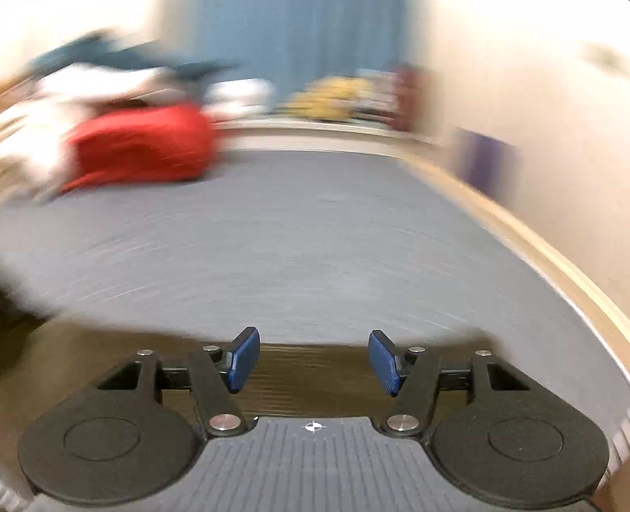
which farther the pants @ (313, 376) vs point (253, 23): point (253, 23)
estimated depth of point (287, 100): 1900 millimetres
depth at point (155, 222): 720 millimetres
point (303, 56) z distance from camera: 1760 millimetres
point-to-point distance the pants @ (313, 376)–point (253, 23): 2244 millimetres
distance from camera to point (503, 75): 1032 millimetres
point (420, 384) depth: 73 millimetres
